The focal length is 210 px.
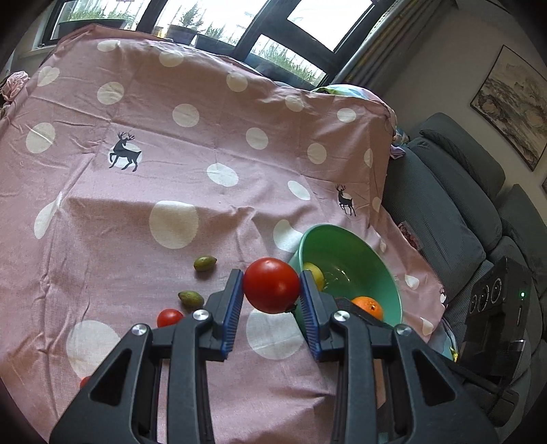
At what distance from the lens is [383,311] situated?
0.916 ft

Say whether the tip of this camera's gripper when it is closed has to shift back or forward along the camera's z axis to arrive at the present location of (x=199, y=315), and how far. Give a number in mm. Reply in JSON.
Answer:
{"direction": "back", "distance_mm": 53}

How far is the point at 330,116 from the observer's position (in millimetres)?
631

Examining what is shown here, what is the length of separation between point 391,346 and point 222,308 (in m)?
0.074

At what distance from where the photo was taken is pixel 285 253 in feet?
1.088

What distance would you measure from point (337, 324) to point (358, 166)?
2.137 ft

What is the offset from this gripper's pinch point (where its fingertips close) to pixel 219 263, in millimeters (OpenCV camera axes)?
(-71, 17, 131)

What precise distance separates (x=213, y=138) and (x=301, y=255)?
1.179 feet

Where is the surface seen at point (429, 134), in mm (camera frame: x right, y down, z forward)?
(808, -464, 794)

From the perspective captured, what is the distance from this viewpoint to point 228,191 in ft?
1.245

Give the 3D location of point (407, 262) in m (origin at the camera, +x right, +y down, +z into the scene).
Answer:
(0.458, 0.136, 0.610)

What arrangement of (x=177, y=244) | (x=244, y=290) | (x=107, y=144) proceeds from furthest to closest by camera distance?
(x=107, y=144), (x=177, y=244), (x=244, y=290)

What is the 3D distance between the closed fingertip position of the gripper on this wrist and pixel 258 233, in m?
0.168

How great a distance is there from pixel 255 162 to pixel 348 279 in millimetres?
337

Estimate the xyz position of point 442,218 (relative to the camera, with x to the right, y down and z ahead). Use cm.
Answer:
(66.9, -2.2, 63.3)

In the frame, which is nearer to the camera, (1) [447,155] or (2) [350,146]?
(2) [350,146]

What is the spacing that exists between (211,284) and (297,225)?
0.220 metres

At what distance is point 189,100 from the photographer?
412 mm

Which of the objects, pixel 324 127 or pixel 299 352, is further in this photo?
pixel 324 127

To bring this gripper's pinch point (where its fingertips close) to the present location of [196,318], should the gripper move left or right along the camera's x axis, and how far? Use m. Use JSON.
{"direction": "left", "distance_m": 0.032}

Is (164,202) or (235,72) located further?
(235,72)

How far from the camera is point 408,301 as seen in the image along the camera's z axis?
0.471 metres

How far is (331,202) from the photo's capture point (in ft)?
1.923

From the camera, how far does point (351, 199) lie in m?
0.640

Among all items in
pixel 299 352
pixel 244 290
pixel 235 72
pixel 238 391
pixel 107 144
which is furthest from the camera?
pixel 235 72

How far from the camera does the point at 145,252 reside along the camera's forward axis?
0.702 feet

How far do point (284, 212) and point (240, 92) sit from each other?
1.229ft
